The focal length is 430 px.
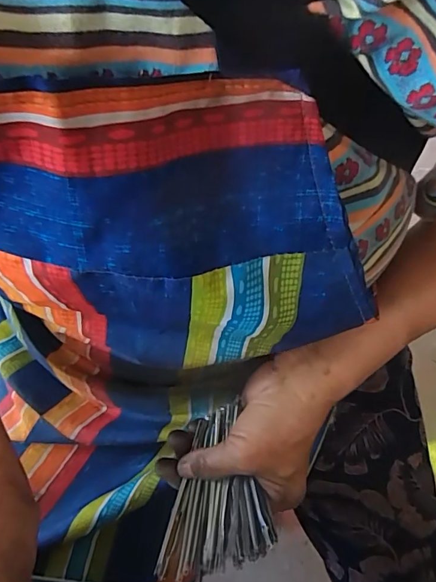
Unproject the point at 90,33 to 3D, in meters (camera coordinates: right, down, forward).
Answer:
(-0.042, -0.085, 0.154)

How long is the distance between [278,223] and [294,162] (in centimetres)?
2.4

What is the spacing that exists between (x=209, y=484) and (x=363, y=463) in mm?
164

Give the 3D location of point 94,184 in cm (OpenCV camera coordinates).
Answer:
(-3.8, -3.3, 14.1)

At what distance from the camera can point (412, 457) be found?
0.39 meters

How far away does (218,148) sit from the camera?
0.16 metres

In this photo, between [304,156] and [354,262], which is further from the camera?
[354,262]

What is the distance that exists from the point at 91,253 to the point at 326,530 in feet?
1.22

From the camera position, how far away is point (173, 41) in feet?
0.51

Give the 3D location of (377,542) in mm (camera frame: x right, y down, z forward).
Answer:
(143, 225, 365)

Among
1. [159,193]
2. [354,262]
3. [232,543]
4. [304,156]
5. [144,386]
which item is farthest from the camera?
[144,386]

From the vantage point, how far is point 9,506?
0.689ft

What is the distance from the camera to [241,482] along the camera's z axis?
0.912 feet

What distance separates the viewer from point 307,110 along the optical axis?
165 millimetres

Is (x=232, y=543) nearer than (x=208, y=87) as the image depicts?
No

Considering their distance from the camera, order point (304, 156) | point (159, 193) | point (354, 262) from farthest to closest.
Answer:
point (354, 262) > point (304, 156) > point (159, 193)

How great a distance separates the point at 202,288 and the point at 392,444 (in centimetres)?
30.0

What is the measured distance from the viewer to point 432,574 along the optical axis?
0.35 meters

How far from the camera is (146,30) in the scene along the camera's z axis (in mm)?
154

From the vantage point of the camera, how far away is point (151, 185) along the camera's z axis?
149mm

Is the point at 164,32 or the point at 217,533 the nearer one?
the point at 164,32

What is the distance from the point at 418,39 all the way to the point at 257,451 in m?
0.22

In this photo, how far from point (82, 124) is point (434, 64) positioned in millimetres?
127
